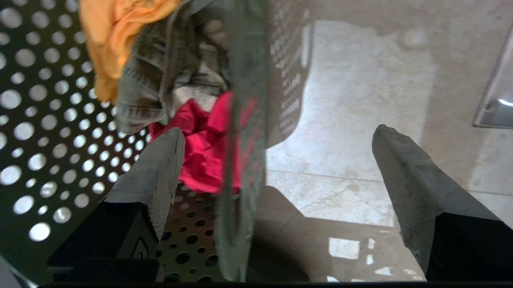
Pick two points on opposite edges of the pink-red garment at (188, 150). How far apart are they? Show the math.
Physical size ≈ 12.8 cm
Opposite edges: (186, 185), (191, 99)
Apparent size = √((191 − 186)² + (185 − 99)²) = 86 px
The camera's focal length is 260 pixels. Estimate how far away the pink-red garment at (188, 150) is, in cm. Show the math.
Distance = focal length × physical size ÷ apparent size = 260 × 12.8 ÷ 86 = 38.7 cm
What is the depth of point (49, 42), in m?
0.308
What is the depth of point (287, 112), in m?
0.483
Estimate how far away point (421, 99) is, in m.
0.439
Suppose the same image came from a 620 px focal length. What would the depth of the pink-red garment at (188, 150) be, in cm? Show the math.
Distance = focal length × physical size ÷ apparent size = 620 × 12.8 ÷ 86 = 92.3 cm
